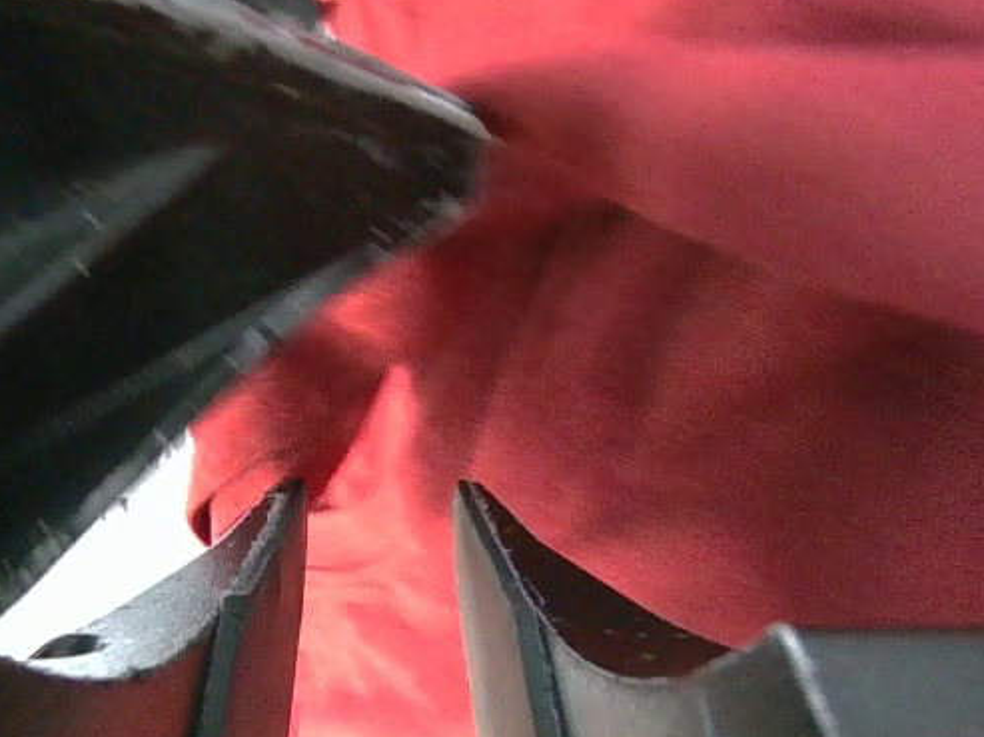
### fingers to the maroon t-shirt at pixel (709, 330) how far
In m, please.
0.066 m.

